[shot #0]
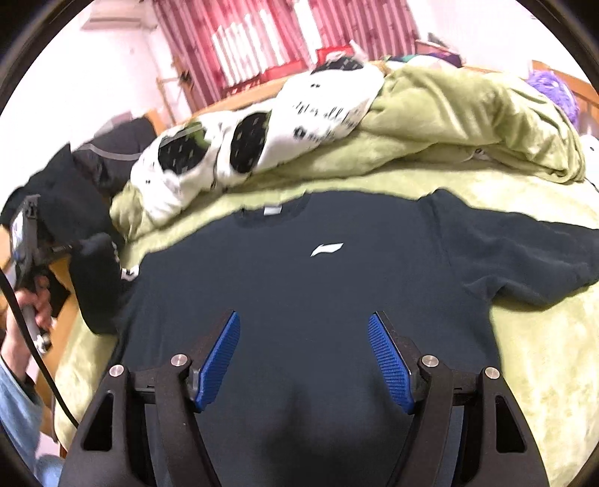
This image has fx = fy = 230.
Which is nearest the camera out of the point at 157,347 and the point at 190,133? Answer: The point at 157,347
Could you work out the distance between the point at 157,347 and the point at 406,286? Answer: 363 millimetres
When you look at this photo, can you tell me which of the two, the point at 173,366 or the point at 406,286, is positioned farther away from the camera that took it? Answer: The point at 406,286
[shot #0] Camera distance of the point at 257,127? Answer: 471 millimetres
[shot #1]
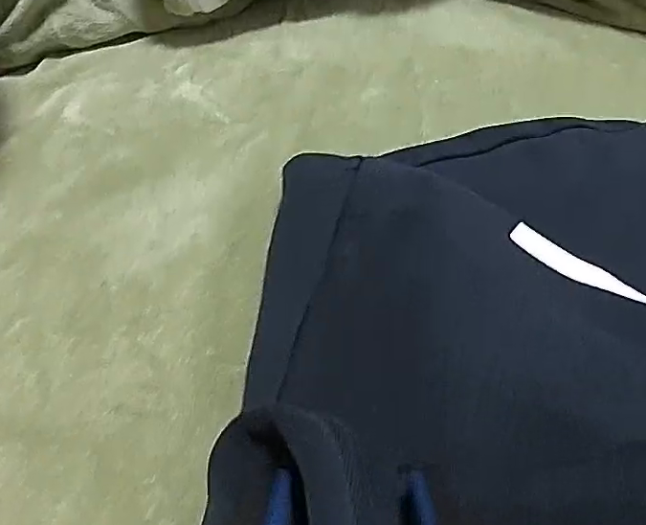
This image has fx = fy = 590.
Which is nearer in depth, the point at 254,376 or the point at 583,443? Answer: The point at 583,443
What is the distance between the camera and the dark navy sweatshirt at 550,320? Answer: 174 millimetres
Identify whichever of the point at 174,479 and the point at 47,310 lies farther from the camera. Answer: The point at 47,310
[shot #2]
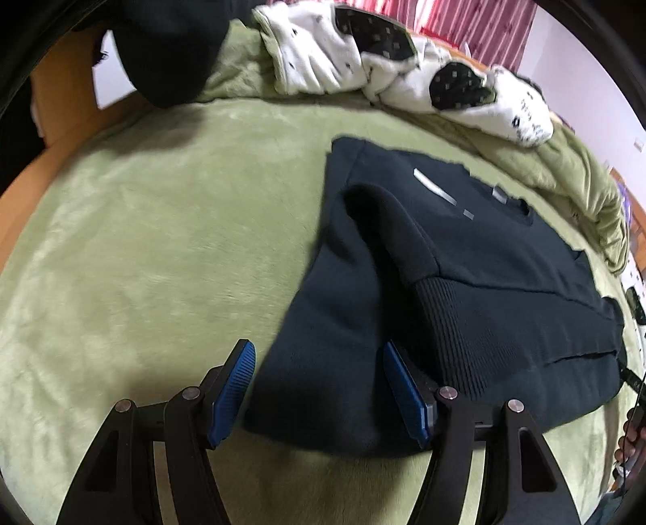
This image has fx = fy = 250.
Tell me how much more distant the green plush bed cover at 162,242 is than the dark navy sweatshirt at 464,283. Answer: 27 millimetres
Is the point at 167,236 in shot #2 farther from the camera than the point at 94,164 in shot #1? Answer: No
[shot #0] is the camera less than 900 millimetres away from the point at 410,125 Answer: Yes
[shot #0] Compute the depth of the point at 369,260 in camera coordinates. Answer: 304 millimetres
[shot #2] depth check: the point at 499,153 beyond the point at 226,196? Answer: Yes
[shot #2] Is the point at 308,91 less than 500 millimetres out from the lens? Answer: Yes
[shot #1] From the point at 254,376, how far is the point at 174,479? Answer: 40 millimetres
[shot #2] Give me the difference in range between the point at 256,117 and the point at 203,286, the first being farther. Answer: 161 millimetres
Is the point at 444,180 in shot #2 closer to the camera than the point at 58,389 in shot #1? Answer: No
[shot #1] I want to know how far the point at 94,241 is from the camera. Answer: 248 millimetres
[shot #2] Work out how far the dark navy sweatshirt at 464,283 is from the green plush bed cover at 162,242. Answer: 203 millimetres
